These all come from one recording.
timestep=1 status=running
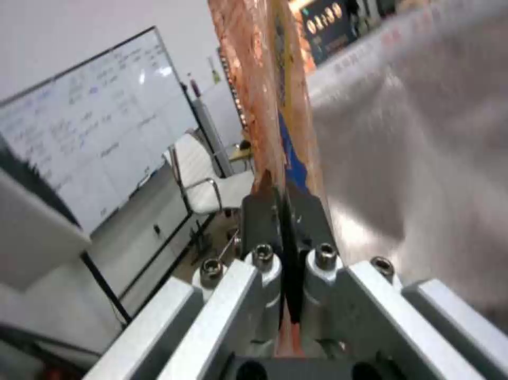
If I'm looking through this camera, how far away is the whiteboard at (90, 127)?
~2.44 meters.
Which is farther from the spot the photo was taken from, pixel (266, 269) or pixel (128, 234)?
Pixel (128, 234).
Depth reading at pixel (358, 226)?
~0.39 meters.
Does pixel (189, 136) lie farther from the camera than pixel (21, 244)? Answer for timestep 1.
Yes.
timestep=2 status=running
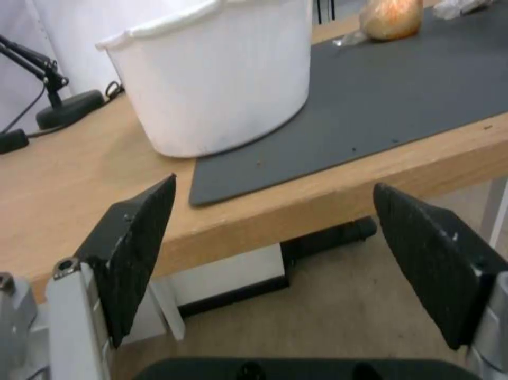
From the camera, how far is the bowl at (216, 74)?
~0.21 meters.
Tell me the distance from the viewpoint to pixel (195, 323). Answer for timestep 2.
~1.15 meters.
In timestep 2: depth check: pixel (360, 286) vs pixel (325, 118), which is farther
Pixel (360, 286).
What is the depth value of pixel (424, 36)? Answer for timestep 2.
~0.37 meters.
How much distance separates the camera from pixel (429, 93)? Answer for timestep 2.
~0.23 meters.
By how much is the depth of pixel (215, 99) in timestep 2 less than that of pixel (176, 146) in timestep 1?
2.27 meters.
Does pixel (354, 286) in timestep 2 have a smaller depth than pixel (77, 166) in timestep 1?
Yes.
